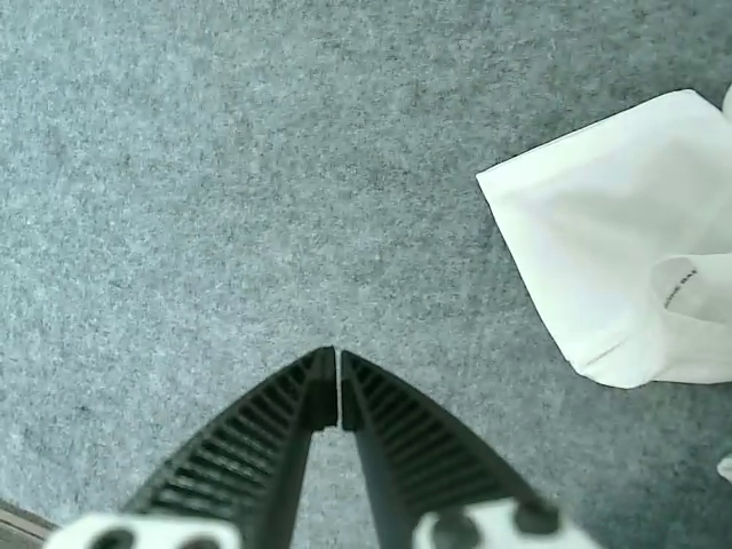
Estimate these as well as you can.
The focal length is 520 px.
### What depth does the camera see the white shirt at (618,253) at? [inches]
9.5 inches

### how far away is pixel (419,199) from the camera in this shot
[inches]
10.9 inches

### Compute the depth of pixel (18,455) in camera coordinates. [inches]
13.1 inches

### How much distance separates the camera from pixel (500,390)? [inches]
10.5 inches

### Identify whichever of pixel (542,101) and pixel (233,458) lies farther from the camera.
pixel (542,101)

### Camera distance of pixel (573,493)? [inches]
10.2 inches

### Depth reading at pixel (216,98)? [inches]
12.0 inches

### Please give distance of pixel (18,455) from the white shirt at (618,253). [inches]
14.7 inches

